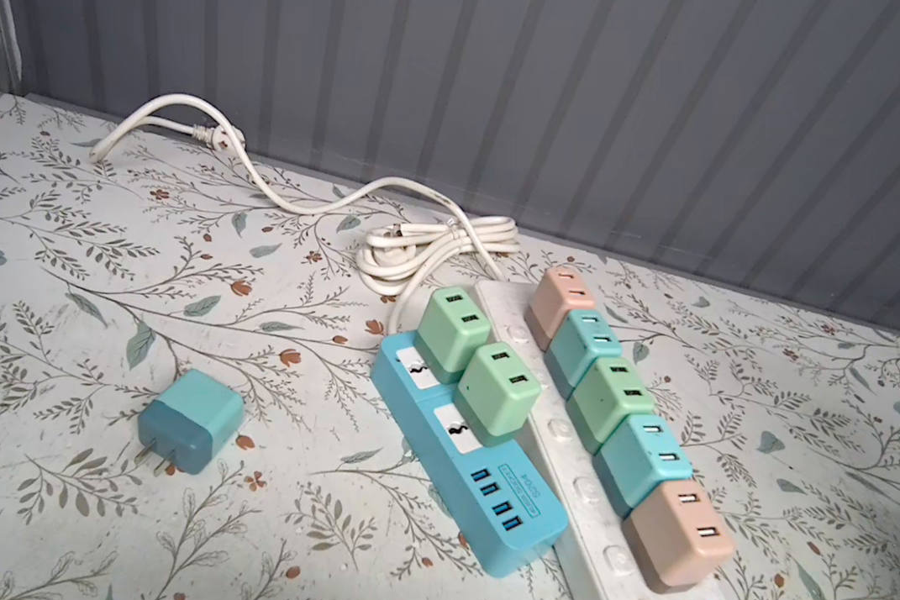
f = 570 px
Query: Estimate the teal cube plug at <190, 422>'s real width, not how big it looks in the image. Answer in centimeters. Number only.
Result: 4.5
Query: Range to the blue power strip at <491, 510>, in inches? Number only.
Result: 12.5
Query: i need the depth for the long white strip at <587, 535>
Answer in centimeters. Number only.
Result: 32.2
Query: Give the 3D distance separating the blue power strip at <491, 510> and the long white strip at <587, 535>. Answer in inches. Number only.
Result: 2.3
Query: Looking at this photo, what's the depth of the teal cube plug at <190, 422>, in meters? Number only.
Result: 0.314
